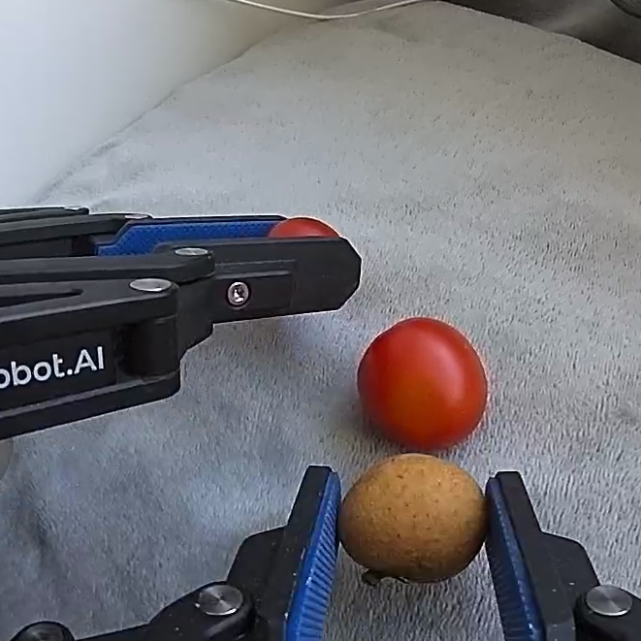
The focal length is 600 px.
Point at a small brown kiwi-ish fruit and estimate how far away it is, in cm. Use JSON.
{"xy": [414, 518], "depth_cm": 11.0}
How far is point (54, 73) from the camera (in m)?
0.25
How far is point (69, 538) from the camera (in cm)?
14.4
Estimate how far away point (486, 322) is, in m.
0.17
